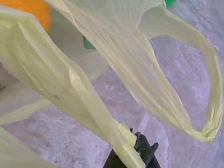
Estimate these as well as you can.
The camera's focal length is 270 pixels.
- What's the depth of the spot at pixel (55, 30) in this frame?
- about 31.9cm
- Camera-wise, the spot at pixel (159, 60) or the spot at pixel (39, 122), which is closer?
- the spot at pixel (39, 122)
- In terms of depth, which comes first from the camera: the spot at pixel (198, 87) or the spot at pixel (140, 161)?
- the spot at pixel (140, 161)
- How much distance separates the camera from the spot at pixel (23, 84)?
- about 27.5cm
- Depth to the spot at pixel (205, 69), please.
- about 37.3cm
